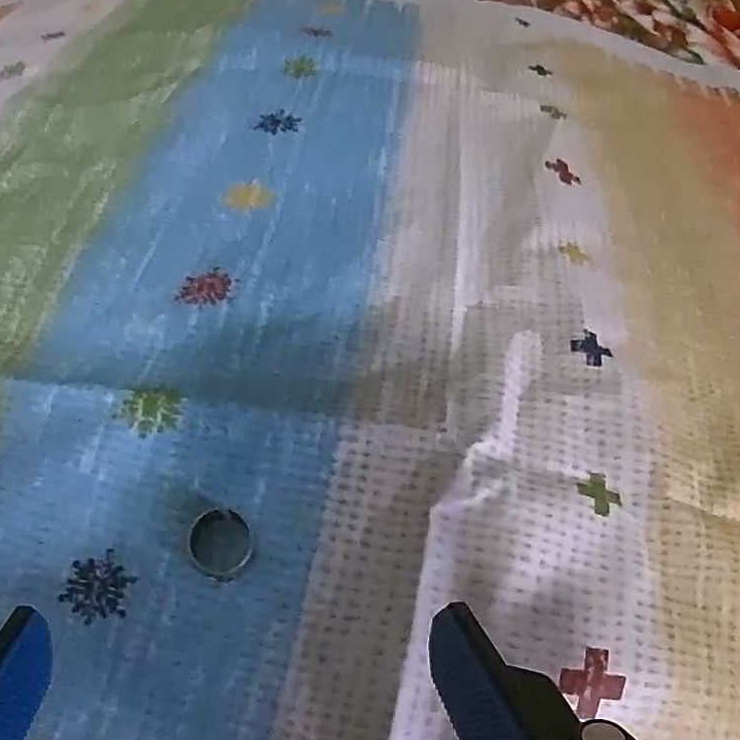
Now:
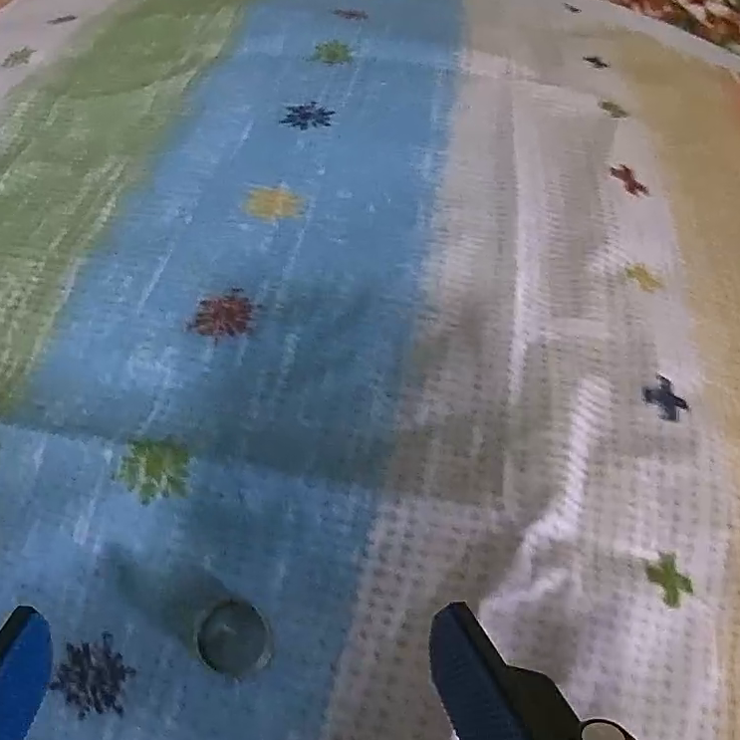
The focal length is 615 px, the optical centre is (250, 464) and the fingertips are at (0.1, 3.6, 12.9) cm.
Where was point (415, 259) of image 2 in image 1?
[371, 240]
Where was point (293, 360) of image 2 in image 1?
[266, 322]
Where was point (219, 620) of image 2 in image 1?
[208, 531]
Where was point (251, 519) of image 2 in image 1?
[234, 446]
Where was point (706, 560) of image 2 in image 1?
[632, 478]
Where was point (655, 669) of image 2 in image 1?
[591, 567]
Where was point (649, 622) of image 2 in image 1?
[582, 528]
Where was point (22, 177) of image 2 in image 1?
[23, 176]
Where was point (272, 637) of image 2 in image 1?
[255, 543]
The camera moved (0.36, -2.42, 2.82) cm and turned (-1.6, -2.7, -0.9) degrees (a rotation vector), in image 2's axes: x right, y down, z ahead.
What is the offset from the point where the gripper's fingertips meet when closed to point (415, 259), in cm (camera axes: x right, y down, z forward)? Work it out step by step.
Same point in image 1: (371, 240)
Lens distortion: too large to triangulate
Estimated depth ≈ 19.0 cm
Right of the camera ≈ 5.5 cm
Down from the camera ≈ -6.8 cm
Offset = (right, down, depth) − fingertips = (5.5, -6.8, 19.0) − (0.1, 3.6, 12.9) = (5.4, -10.4, 6.1) cm
Between the fingers? no
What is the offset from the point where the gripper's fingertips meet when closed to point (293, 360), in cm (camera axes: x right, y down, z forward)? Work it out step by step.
Same point in image 1: (266, 322)
Lens distortion: small
Without the rotation = (266, 322) rotated by (1.6, 2.7, 0.9) degrees = (298, 304)
Parallax in y = 304 − 360 = -56 px
Pixels from centre = 304 − 464 = -160 px
Depth = (focal length × move down − pixels from centre × move ahead) / parallax = (615 × (-2.42) − (-160) × 2.82) / (-56) = (-1488.3 − (-451.2)) / (-56) = -1037.1 / (-56) = 18.5 cm
Right of the camera = (x − centre x) × depth / focal length = (293 − 250) × 18.5 / 615 = 1.3 cm
Down from the camera = (y − centre y) × depth / focal length = (360 − 464) × 18.5 / 615 = -3.1 cm
Offset = (right, down, depth) − fingertips = (1.3, -3.1, 18.5) − (0.1, 3.6, 12.9) = (1.2, -6.7, 5.6) cm
Between the fingers? no
